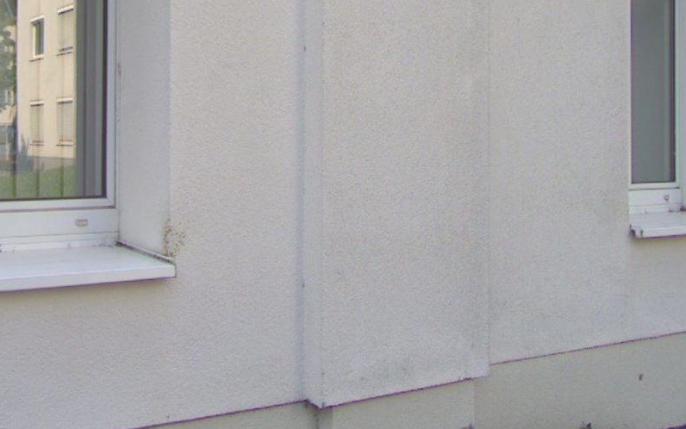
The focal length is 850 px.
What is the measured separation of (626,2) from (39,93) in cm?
385

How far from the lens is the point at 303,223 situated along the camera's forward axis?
3233 millimetres

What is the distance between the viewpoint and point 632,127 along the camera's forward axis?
587 cm

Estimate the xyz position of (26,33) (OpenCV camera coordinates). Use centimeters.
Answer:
(-130, -71, 330)

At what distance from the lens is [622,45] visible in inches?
231

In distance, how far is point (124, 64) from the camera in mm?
2996

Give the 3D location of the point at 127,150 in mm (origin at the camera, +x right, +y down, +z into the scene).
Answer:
(-795, -223, 3041)

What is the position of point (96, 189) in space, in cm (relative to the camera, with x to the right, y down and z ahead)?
(-95, -9, 318)

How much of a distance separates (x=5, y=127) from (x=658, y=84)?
3.90 m

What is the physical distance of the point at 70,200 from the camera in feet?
10.1

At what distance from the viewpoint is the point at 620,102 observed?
5.86 metres

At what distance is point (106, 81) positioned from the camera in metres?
3.15

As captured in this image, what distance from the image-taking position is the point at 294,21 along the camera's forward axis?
3.22m

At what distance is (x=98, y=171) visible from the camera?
3137 mm

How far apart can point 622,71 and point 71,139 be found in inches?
148

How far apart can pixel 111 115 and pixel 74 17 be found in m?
0.71
